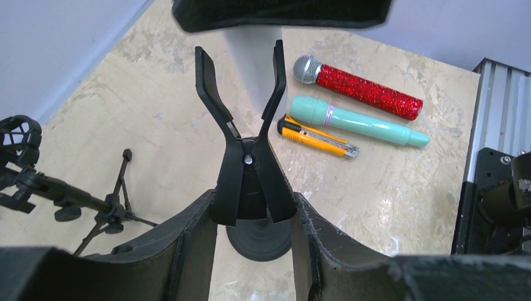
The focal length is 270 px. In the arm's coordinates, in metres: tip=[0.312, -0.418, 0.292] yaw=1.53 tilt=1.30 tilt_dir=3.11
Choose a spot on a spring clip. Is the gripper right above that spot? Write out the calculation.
Spring clip: at (247, 150)
Going straight down, the gripper lands at: (255, 197)
Gap right in the picture ≈ 0.000 m
Gap up in the picture ≈ 0.010 m
Picture right, in the arm's axes = (cos(yaw), sin(yaw)) = (cos(1.53), sin(1.53)) = (0.041, 0.999)
Picture up, in the arm's axes = (-sin(yaw), cos(yaw)) = (-0.999, 0.041)
Move = gap right * picture right + gap up * picture up = 0.000 * (0.041, 0.999) + 0.010 * (-0.999, 0.041) = (-0.010, 0.000) m
Goal = tip + move = (0.312, -0.418) + (-0.010, 0.000) = (0.302, -0.418) m
Length of the move = sqrt((-0.010)^2 + 0.000^2) = 0.010 m
Lined up (within 0.02 m)? 0.010 < 0.02, so yes
